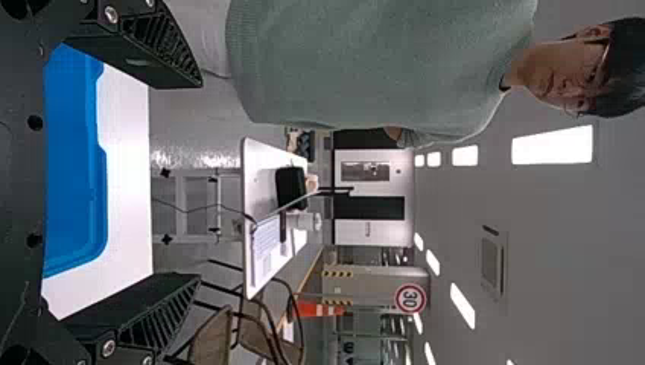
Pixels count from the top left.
Exceeds 1 ft in width: the round red-rimmed sign @ (411, 298)?
Yes.
Let me know the depth of the round red-rimmed sign @ (411, 298). (Unit: feet) No need to be exact.
The round red-rimmed sign @ (411, 298) lies at roughly 16 ft from the camera.
